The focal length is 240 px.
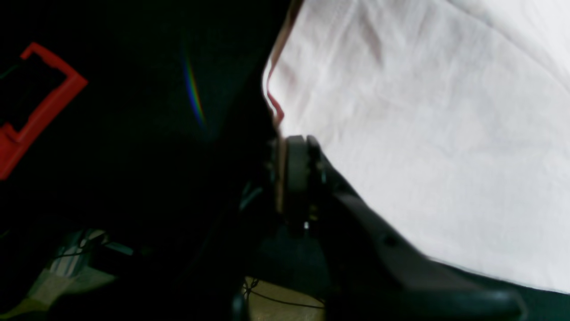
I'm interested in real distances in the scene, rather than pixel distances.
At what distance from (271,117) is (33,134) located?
0.368ft

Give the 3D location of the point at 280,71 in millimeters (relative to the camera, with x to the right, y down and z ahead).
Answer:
(-5, -52, 139)

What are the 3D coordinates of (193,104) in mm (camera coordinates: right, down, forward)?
(-52, -31, 130)

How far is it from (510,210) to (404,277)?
0.184 meters

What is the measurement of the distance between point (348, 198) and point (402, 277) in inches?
1.28

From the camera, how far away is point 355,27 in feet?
0.471

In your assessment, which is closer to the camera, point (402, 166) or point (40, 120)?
point (40, 120)

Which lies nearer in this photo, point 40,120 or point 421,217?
point 40,120

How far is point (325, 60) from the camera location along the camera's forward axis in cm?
14.3

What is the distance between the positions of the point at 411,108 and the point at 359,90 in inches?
1.46

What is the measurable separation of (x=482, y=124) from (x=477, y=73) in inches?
1.38

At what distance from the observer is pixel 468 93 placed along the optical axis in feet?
0.533

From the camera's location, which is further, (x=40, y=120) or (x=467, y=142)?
(x=467, y=142)

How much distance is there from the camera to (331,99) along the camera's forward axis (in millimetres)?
145

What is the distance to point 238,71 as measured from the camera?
135mm

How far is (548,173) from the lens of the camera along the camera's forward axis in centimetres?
17.8

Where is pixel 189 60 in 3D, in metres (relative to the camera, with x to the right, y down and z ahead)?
(-0.053, -0.054, 0.127)

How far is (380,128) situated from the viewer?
151mm

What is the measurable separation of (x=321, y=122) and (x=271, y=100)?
32 millimetres

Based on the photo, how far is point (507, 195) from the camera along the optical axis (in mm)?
175

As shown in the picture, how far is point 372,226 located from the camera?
69 mm
